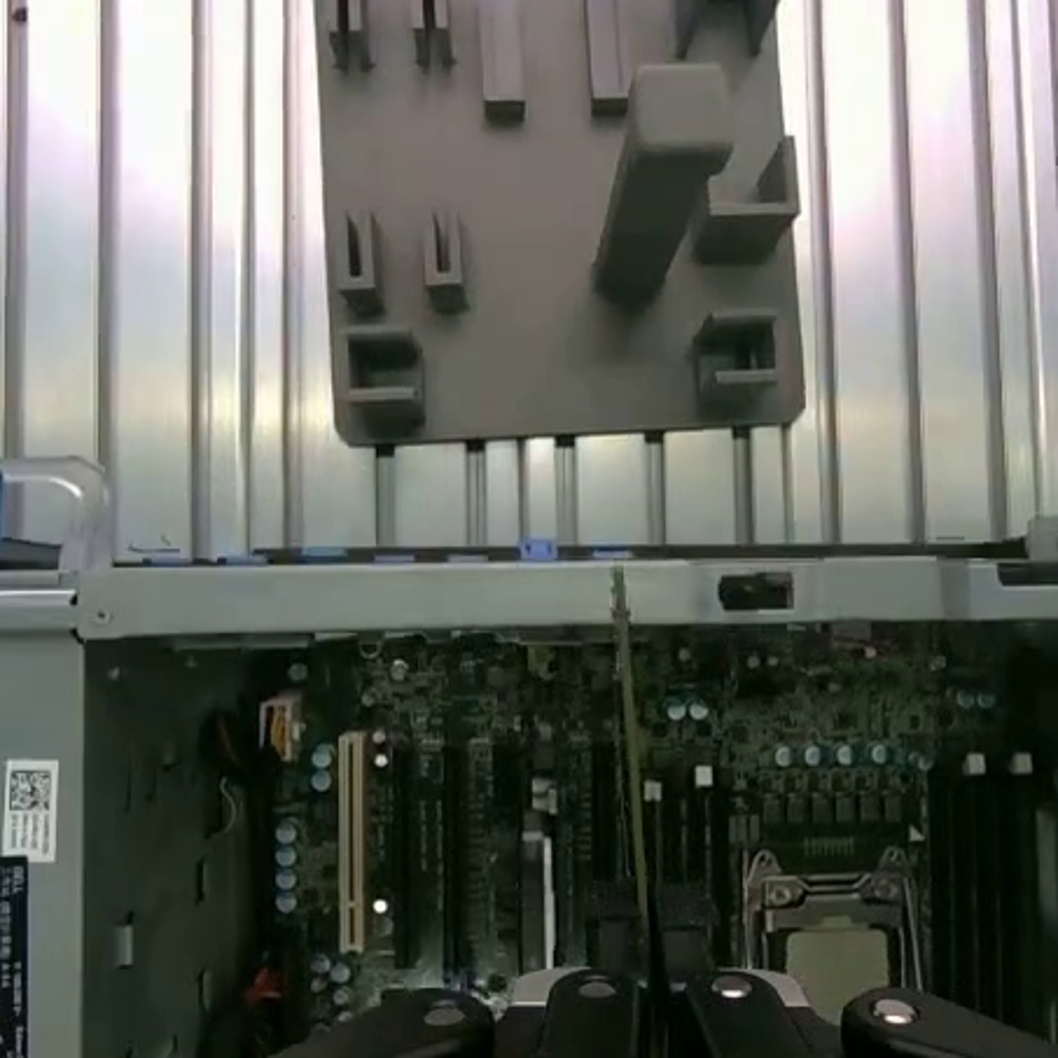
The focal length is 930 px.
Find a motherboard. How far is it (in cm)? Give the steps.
Pixel: (454, 802)
Opposite edges: (273, 836), (957, 808)
Span in pixels = sqrt((957 - 273)^2 + (836 - 808)^2) = 685 px
Real span ≈ 28.5 cm
Depth = focal length * real span / span in pixels = 930 * 28.5 / 685 = 38.7 cm
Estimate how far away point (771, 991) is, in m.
0.113
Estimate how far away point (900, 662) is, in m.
0.398
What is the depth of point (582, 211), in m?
0.410
